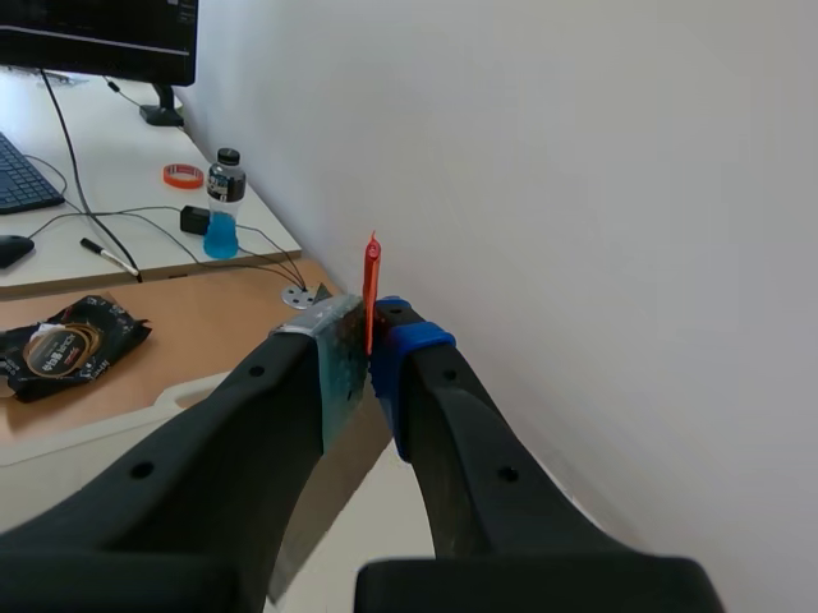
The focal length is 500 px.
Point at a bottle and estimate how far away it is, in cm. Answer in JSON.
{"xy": [225, 178], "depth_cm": 91.8}
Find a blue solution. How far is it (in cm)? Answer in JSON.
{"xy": [220, 242], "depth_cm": 102.5}
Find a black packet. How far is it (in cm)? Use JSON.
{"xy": [46, 360], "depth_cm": 70.3}
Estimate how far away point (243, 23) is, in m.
1.16
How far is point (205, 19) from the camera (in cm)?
131.0
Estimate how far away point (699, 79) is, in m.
0.50
